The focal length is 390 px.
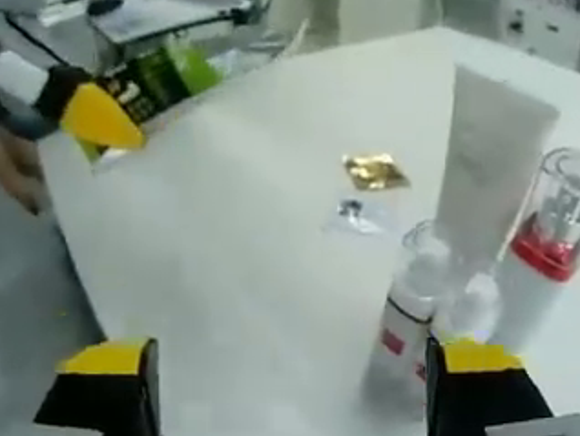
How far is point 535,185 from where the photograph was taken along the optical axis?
0.537 ft

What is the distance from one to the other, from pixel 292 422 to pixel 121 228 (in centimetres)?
25.4

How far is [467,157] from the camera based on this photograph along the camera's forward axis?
0.624ft

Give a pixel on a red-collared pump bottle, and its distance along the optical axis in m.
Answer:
[559, 232], 0.151 m

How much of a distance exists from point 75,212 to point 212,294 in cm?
20.5

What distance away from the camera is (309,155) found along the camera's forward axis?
46.9 centimetres

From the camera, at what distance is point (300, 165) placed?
0.46 m

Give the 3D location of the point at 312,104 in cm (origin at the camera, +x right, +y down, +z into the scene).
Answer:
(3.6, -17.7, 59.0)

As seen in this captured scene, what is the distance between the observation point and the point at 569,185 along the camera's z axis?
139mm

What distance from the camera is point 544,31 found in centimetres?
174.6

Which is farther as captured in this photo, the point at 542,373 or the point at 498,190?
the point at 542,373

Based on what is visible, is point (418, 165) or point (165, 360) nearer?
point (165, 360)

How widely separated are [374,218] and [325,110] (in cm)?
25.3

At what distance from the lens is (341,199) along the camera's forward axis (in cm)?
40.2

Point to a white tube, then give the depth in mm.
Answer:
(491,170), 180 mm

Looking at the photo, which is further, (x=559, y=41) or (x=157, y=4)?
(x=559, y=41)

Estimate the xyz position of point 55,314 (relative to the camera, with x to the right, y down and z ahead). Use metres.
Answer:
(-0.206, 0.092, 0.293)

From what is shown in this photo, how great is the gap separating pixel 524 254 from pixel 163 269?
0.926 ft

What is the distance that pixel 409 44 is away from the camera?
884 millimetres
